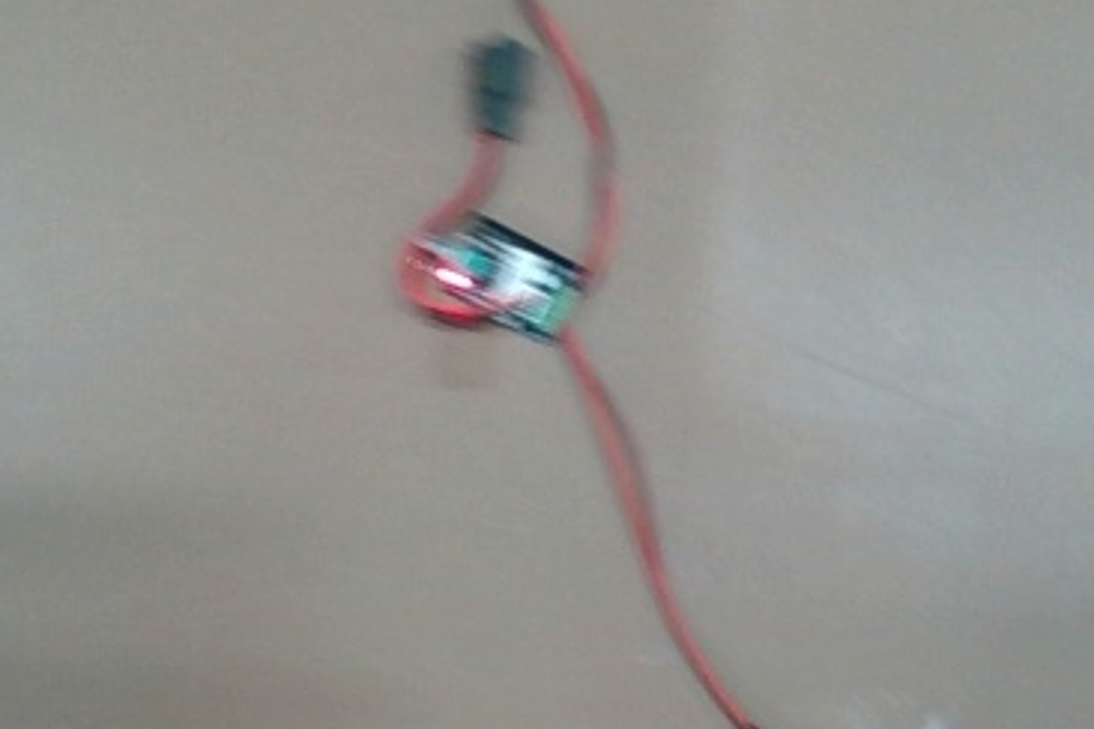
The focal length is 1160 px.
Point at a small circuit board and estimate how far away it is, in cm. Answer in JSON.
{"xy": [506, 270], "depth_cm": 47.0}
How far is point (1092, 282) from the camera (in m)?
0.479
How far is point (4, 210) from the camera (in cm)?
48.1
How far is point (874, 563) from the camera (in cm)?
49.4
